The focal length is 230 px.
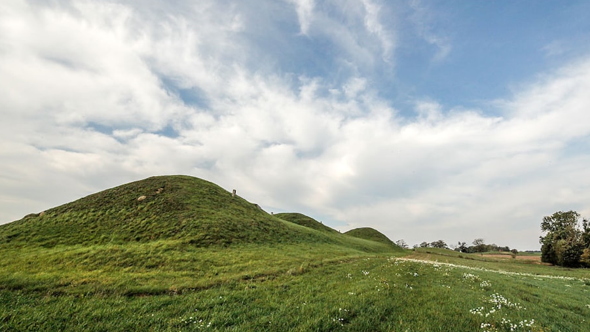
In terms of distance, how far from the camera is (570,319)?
9428 mm

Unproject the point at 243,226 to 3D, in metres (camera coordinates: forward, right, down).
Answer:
(39.87, -9.11, 10.72)

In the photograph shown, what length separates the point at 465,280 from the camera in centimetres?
1695

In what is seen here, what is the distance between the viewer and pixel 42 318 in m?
7.39

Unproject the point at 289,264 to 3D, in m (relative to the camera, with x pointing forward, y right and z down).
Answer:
(22.95, -0.70, 9.88)

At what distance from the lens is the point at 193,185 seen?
174ft

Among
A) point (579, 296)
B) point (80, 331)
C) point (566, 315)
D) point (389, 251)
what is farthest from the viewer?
point (389, 251)

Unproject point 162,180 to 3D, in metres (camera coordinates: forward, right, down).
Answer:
(51.86, -30.29, 3.70)

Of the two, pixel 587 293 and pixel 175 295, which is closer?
pixel 175 295

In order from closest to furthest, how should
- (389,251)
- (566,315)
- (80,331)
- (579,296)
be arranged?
(80,331)
(566,315)
(579,296)
(389,251)

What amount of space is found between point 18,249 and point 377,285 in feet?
118

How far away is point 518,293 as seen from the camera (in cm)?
1375

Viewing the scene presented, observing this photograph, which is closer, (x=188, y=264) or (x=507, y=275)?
(x=188, y=264)

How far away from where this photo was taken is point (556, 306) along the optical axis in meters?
11.4

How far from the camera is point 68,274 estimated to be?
15.7 m

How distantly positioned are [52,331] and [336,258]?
27.2 metres

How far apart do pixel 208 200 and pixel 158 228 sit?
15.8m

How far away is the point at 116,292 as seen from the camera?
11.4 metres

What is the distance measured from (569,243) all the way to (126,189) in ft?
349

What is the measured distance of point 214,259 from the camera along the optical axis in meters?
22.7

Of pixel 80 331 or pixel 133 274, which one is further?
pixel 133 274

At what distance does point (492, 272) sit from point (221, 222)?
36.4 m

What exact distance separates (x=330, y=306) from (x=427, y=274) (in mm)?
13536
